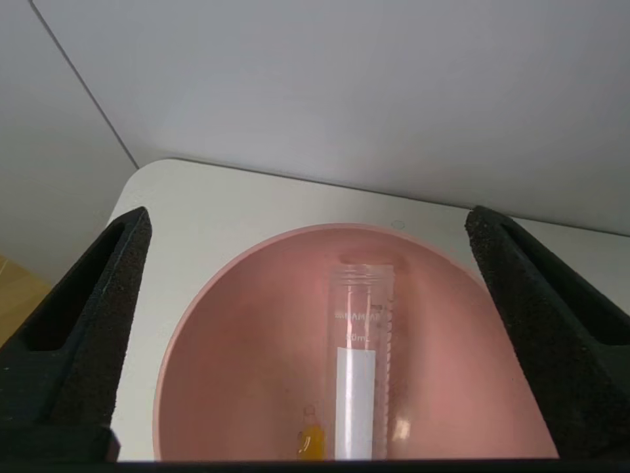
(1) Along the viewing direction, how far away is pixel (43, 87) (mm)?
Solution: around 251 millimetres
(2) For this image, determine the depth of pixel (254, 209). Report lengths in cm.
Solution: around 28.5 centimetres
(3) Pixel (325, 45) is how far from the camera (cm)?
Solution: around 18.8 centimetres
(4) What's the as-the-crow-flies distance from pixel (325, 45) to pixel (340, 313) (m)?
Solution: around 0.120 metres
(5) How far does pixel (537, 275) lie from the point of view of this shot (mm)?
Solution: around 98 millimetres
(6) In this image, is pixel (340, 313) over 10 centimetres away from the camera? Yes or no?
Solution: yes
